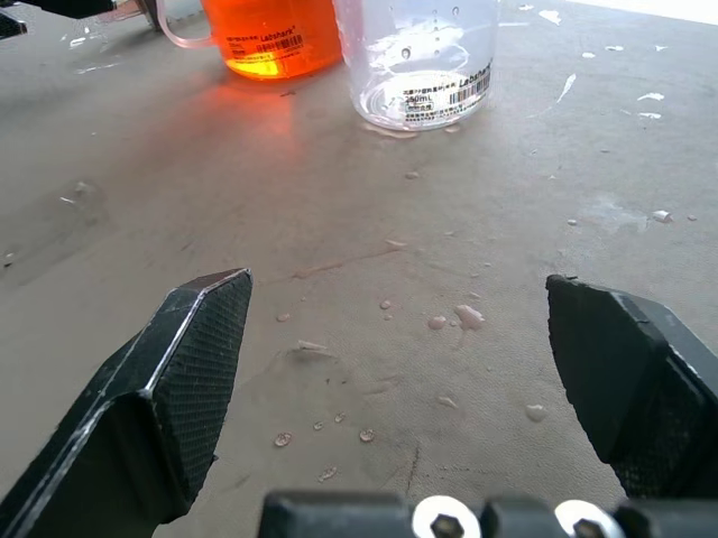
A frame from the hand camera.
How far back is the surface at <580, 141> relative to the surface at <224, 364>, as seen by the camera?
In this image, the surface at <580, 141> is behind the surface at <224, 364> by roughly 0.093 meters.
If you measured straight from the surface at <221, 344> to the surface at <281, 453> with a ruler, what would you get?
The segment joining the surface at <221, 344> and the surface at <281, 453> has a length of 0.045 meters.
Can you tell me which is farther away, the surface at <281, 453> or the surface at <140, 495>?
Between the surface at <281, 453> and the surface at <140, 495>, the more distant from the lens is the surface at <281, 453>.
the surface at <160, 393> or the surface at <221, 344> nearer to camera
Looking at the surface at <160, 393> and the surface at <221, 344>, what sits nearer the lens is the surface at <160, 393>.
For the log: distance between the surface at <562, 345> and the surface at <160, 393>?
The segment joining the surface at <562, 345> and the surface at <160, 393> has a length of 0.077 meters.
